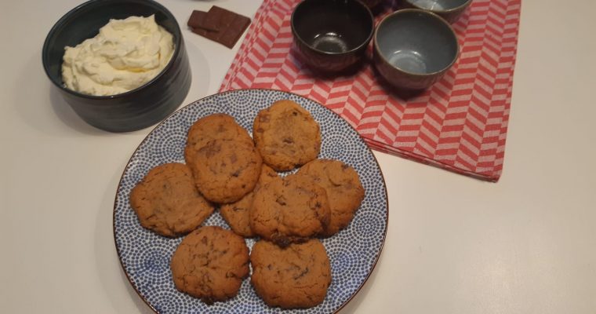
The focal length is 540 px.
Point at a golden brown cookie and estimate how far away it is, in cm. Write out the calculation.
Position in the image: (222, 158)
Edges: (206, 117), (237, 200)
Apparent size = √((237 - 206)² + (200 - 117)²) = 89 px
Real size ≈ 7.7 cm
Depth = focal length × real size / apparent size = 540 × 7.7 / 89 = 46.7 cm
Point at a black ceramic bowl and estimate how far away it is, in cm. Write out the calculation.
Position in the image: (414, 49)
Edges: (373, 52), (458, 45)
Apparent size = √((458 - 373)² + (52 - 45)²) = 85 px
Real size ≈ 9.3 cm
Depth = focal length × real size / apparent size = 540 × 9.3 / 85 = 59.1 cm
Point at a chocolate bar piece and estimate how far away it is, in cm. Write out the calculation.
Position in the image: (221, 24)
Edges: (188, 21), (245, 29)
Apparent size = √((245 - 188)² + (29 - 21)²) = 58 px
Real size ≈ 6.5 cm
Depth = focal length × real size / apparent size = 540 × 6.5 / 58 = 60.5 cm
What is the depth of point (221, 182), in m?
0.461
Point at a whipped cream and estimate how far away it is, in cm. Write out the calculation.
Position in the image: (118, 57)
Edges: (62, 79), (172, 36)
Apparent size = √((172 - 62)² + (79 - 36)²) = 118 px
Real size ≈ 11.3 cm
Depth = focal length × real size / apparent size = 540 × 11.3 / 118 = 51.7 cm
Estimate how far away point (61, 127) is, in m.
0.561
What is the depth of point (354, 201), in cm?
46.7
